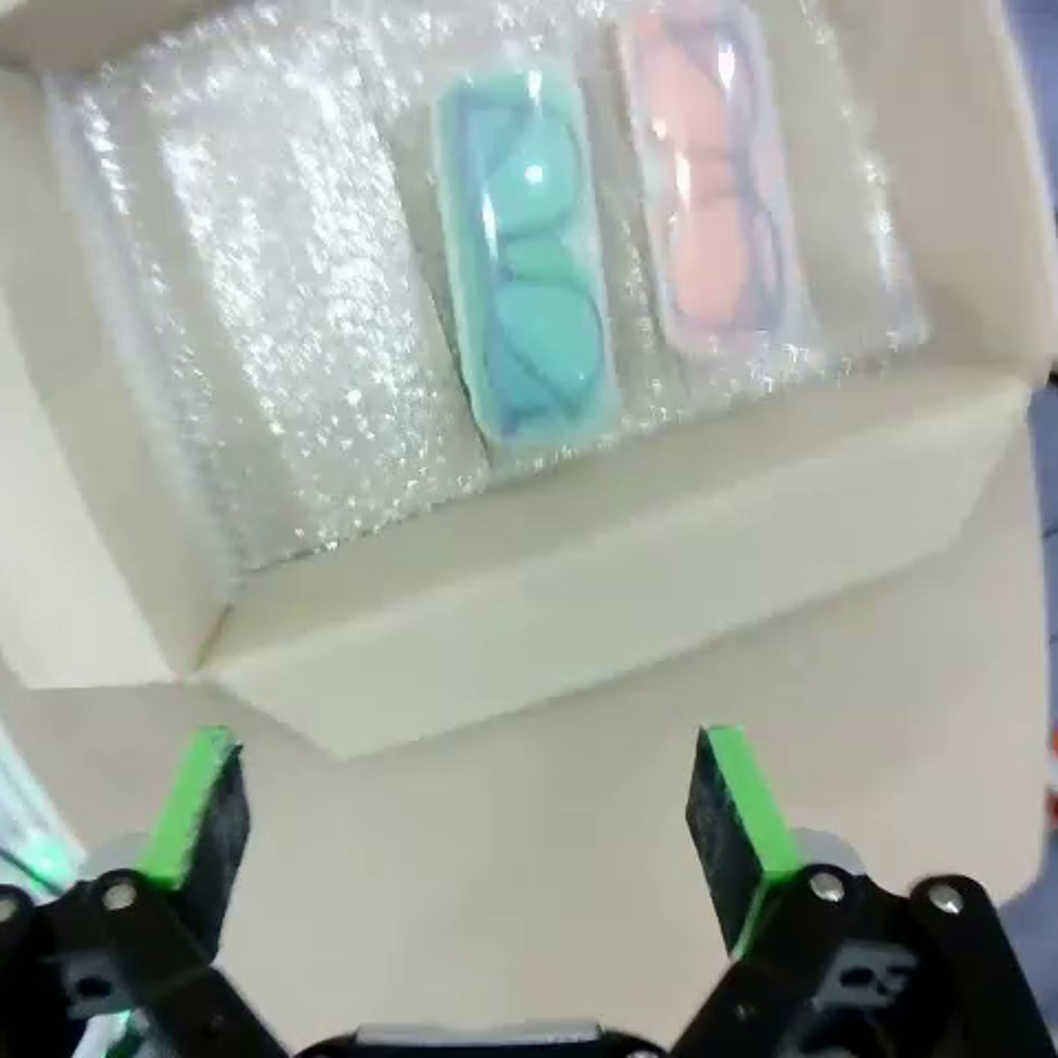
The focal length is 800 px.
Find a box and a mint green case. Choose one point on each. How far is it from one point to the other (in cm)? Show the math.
Box: at (541, 589), depth ≈ 28.4 cm
Mint green case: at (512, 126), depth ≈ 28.0 cm
Difference in the image plane ≈ 17.8 cm
Depth difference = 28.4 - 28.0 = 0.4 cm
Distance = √(difference in the image plane² + depth difference²) = √(17.8² + 0.4²) = 17.8 cm
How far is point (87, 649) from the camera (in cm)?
27.2
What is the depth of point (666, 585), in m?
0.311
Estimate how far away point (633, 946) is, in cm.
46.3
